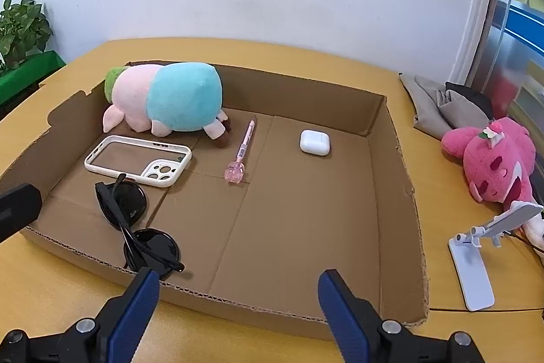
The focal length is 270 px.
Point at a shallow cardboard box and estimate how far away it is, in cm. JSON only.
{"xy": [393, 176], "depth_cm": 27.5}
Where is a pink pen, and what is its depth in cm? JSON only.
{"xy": [243, 154], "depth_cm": 35.2}
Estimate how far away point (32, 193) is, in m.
0.096
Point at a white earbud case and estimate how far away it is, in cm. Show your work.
Location: (315, 143)
Edges: (299, 140), (331, 145)
Size in pixels = sqrt((331 - 299)^2 + (145 - 140)^2) = 32 px
True size: about 4.6 cm
Depth = focal length * true size / size in pixels = 270 * 4.6 / 32 = 38.8 cm
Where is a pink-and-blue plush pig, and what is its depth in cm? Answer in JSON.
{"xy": [171, 99], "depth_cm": 31.8}
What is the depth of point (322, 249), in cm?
27.0
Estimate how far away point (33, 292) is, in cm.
21.8
